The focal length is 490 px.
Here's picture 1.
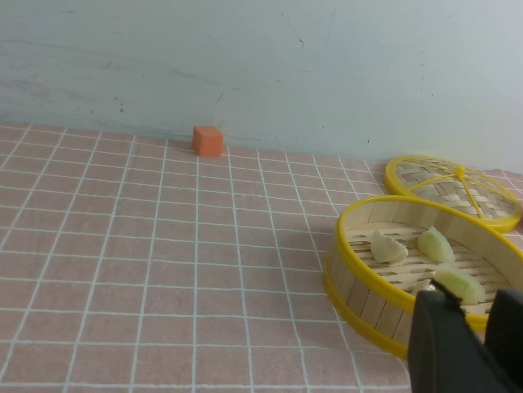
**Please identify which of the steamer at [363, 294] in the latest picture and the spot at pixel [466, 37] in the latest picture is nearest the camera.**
the steamer at [363, 294] in the latest picture

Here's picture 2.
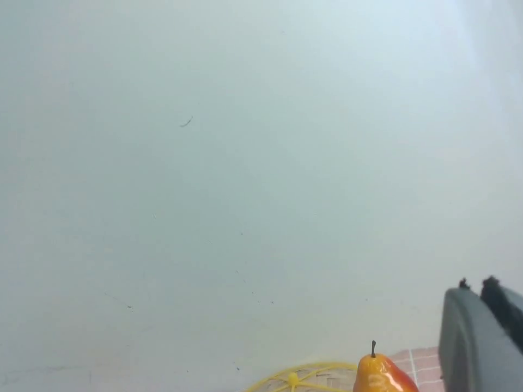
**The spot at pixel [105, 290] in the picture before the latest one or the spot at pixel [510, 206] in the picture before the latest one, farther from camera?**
the spot at pixel [510, 206] in the picture before the latest one

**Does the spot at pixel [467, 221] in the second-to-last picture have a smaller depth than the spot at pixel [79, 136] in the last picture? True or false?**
true

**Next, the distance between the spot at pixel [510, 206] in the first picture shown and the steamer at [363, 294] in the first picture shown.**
406 millimetres

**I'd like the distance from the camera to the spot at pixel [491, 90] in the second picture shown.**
661 millimetres

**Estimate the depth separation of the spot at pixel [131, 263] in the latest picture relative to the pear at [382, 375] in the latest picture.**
249 millimetres

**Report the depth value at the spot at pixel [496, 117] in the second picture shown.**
666 millimetres

